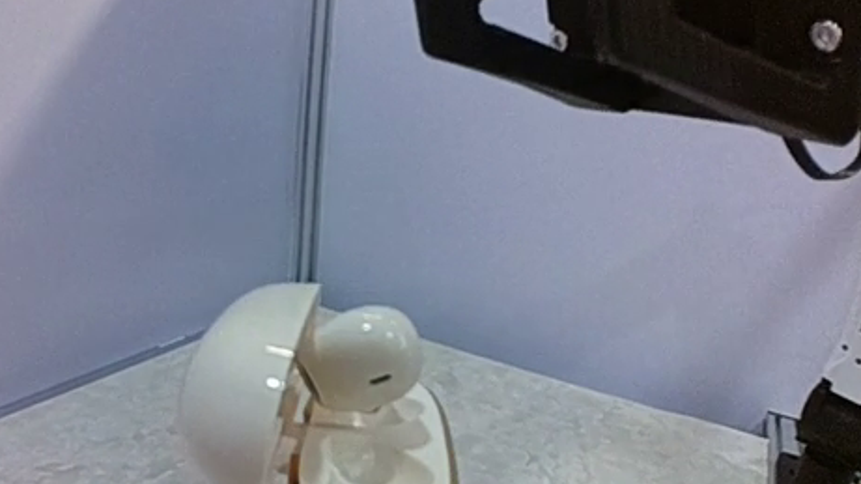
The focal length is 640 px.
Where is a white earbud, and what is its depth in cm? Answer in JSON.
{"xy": [361, 359], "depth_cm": 8.8}
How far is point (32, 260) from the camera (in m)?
0.625
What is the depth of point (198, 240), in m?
0.836
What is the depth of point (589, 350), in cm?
81.2
